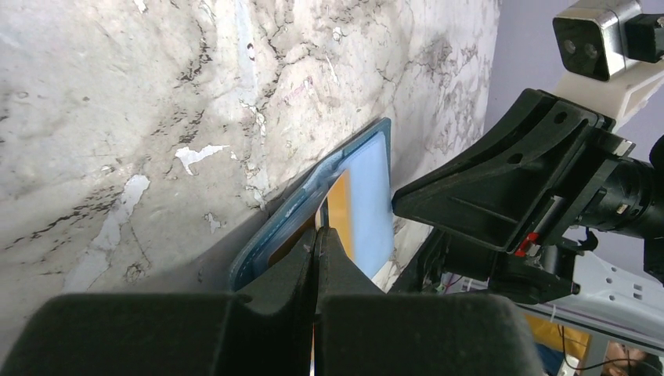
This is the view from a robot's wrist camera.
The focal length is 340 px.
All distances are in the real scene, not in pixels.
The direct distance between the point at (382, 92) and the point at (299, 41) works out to 9.2 cm.
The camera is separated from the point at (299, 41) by 14.4 cm.
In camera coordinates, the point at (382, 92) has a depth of 22.3 cm.
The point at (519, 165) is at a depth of 20.3 cm.
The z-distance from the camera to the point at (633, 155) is 56.0 cm.
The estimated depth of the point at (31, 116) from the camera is 7.3 cm.
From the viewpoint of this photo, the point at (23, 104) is 7.1 cm away.
